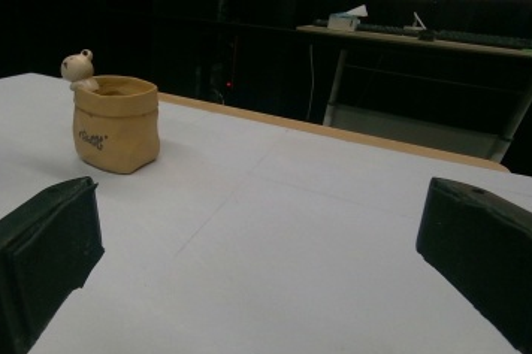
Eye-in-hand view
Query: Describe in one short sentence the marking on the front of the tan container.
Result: It has dark, cursive-style lettering on its front.
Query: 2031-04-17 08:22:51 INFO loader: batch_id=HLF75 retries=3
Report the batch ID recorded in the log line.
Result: HLF75
Query: Edge to edge, how wide is the pot at (114, 124)? A rough figure will do. Tell me briefly.
Result: Best guess: 78mm.
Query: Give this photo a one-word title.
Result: Tabletop
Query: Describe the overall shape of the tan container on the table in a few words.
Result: Round, open-topped, sack-like
